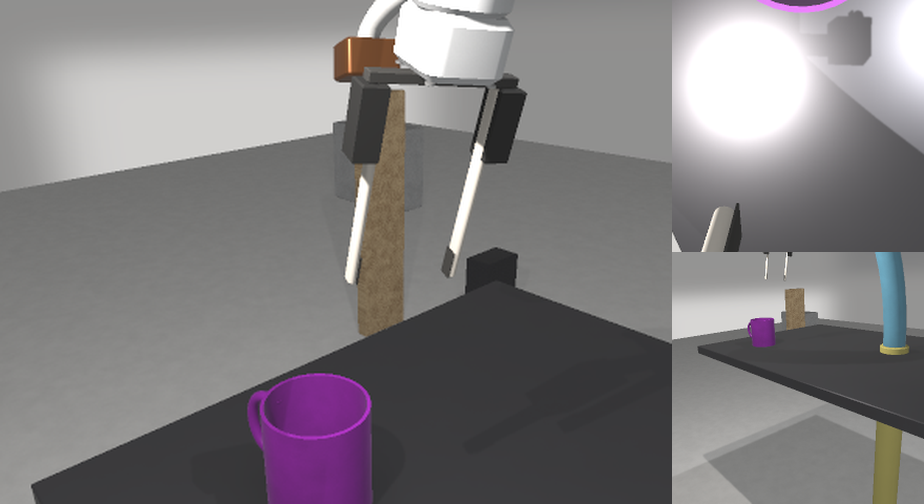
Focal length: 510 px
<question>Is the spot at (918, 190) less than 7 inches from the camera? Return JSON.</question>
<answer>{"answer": false}</answer>
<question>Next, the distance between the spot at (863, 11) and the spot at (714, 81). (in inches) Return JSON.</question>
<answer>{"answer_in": 4.6}</answer>
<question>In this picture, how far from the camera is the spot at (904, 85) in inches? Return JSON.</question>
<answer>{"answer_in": 13.6}</answer>
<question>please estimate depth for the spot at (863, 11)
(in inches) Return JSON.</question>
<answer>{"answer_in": 13.2}</answer>
